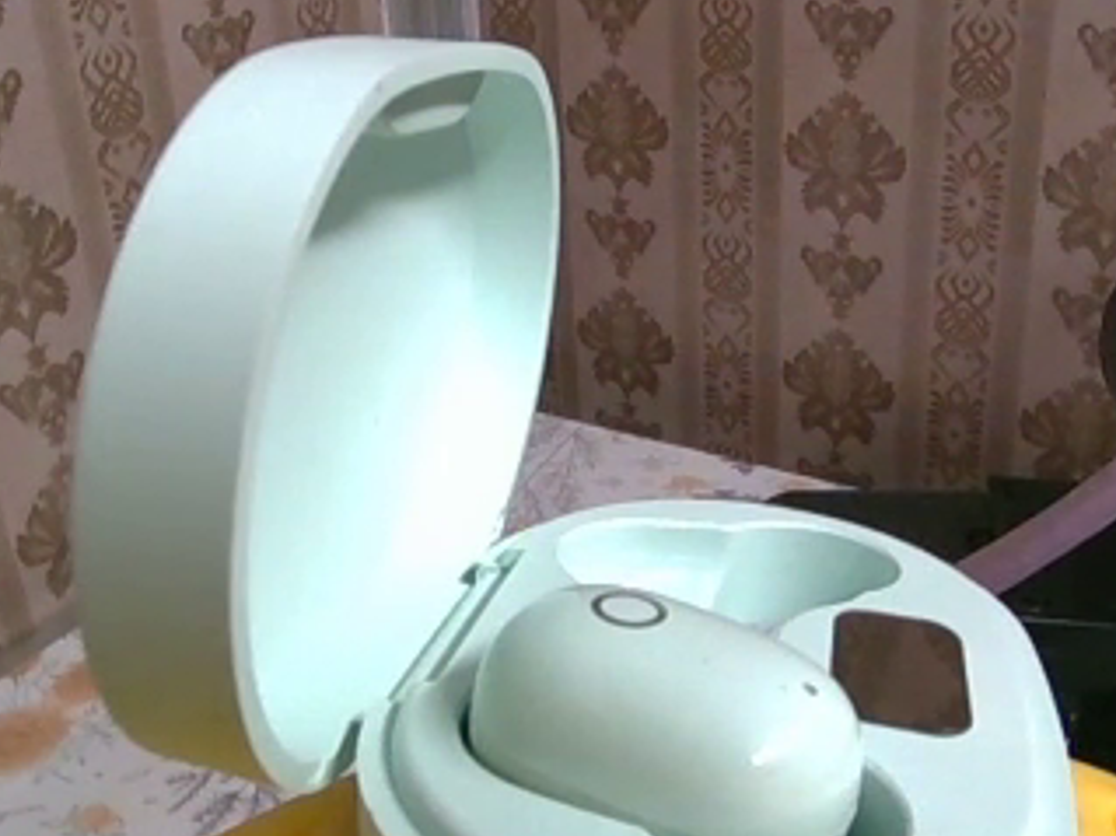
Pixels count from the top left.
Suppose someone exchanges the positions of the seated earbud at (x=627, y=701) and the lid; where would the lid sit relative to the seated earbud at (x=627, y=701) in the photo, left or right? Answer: right
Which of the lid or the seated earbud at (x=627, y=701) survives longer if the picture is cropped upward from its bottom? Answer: the lid
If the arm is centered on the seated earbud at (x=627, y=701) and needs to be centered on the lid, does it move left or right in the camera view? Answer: left
